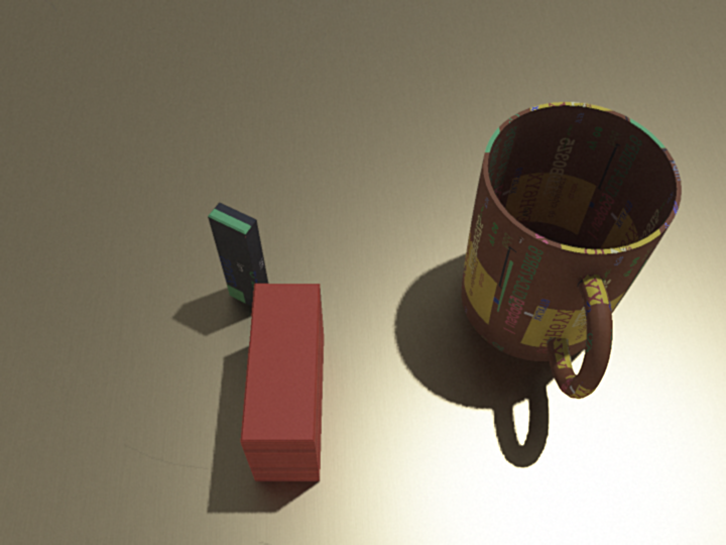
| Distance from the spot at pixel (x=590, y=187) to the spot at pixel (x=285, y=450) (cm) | 19.4 |
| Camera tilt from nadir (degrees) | 33 |
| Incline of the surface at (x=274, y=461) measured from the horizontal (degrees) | 90 |
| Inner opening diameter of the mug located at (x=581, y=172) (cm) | 7.7 |
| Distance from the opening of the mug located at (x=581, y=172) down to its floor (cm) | 9.5 |
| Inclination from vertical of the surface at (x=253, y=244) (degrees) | 0 |
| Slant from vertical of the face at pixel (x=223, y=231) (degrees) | 0 |
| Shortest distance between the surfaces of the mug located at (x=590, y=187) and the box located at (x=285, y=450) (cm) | 7.2 |
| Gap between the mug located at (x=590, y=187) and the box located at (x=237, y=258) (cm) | 9.7 |
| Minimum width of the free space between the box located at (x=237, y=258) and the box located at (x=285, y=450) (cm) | 1.5 |
